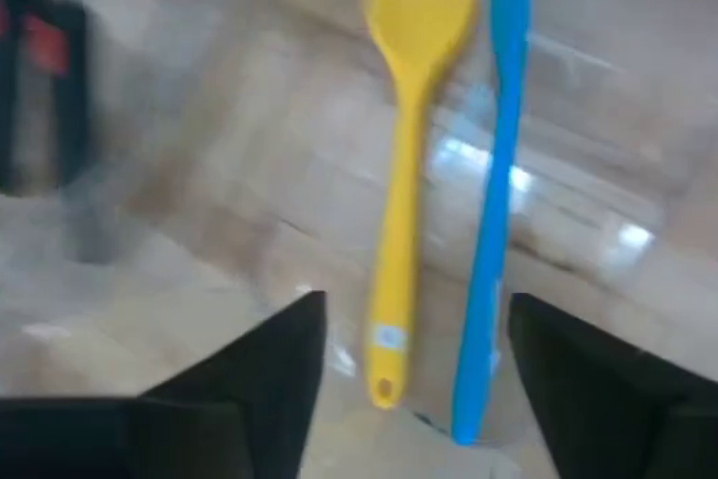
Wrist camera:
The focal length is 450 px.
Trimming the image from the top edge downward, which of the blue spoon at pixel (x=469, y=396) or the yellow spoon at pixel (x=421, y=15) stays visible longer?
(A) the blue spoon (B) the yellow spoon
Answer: A
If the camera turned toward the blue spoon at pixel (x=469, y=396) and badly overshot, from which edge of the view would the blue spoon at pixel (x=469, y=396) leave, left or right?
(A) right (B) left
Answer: B
